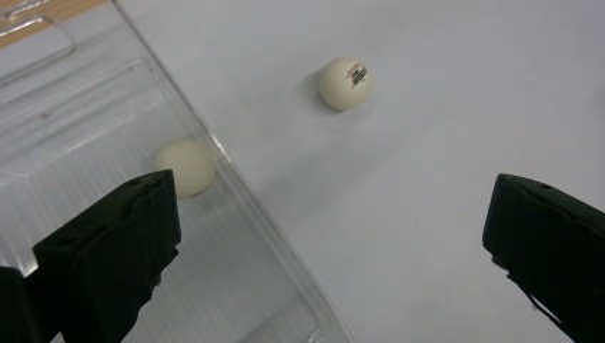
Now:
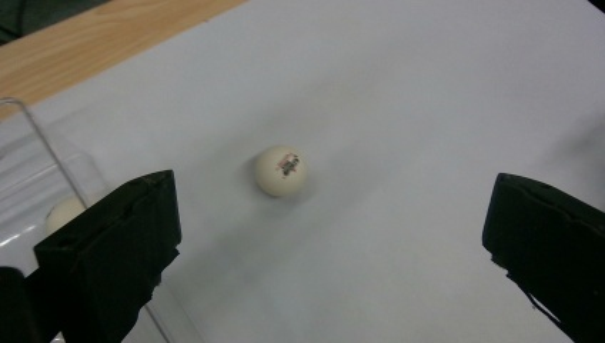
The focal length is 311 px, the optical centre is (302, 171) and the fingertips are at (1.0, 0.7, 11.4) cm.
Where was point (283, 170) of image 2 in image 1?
[352, 79]
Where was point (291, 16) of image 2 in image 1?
out of view
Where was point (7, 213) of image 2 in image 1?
[73, 115]
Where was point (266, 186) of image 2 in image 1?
[330, 96]
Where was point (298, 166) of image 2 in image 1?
[366, 77]
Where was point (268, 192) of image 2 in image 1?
[331, 104]
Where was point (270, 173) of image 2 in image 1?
[338, 82]
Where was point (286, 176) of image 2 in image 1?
[354, 85]
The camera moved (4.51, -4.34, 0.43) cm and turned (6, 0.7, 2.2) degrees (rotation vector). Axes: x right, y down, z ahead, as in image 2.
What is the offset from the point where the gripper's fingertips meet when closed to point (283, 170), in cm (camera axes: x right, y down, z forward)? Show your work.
Match in image 1: (352, 79)
Lens distortion: small
With the camera's turn undone = (352, 79) rotated by (-6, -0.7, -2.2) degrees = (344, 112)
Disparity in x = 344 - 283 = 61 px
Pixels from centre = 344 - 302 = 42 px
Depth = (focal length × move right - pixels from centre × move ahead) / disparity = (311 × 4.51 - 42 × 0.43) / 61 = (1402.61 - 18.06) / 61 = 1384.55 / 61 = 22.7 cm
Right of the camera = (x - centre x) × depth / focal length = (283 - 302) × 22.7 / 311 = -1.4 cm
Down from the camera = (y - centre y) × depth / focal length = (170 - 171) × 22.7 / 311 = -0.1 cm
From the fingertips = (right, down, depth) - fingertips = (-1.4, -0.1, 22.7) - (1.0, 0.7, 11.4) = (-2.4, -0.8, 11.3) cm
Between the fingers? no
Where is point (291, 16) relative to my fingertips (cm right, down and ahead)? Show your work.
Match in image 1: out of view, so can't triangulate
Depth ≈ 32.2 cm
Right of the camera ≈ -1.1 cm
Down from the camera ≈ -16.2 cm
From the fingertips = (right, down, depth) - fingertips = (-1.1, -16.2, 32.2) - (1.0, 0.7, 11.4) = (-2.1, -16.9, 20.8) cm
Between the fingers? no
